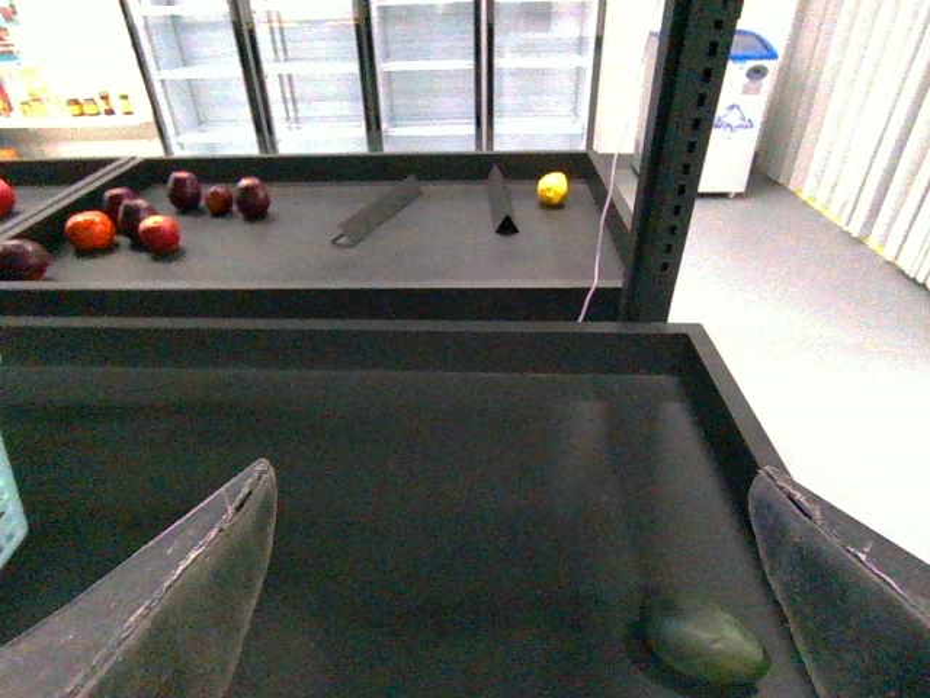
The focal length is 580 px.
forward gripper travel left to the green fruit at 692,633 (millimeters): 201
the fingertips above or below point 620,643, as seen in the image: above
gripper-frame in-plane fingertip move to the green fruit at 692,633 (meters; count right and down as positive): +0.166, +0.337
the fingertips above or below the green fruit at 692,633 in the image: above
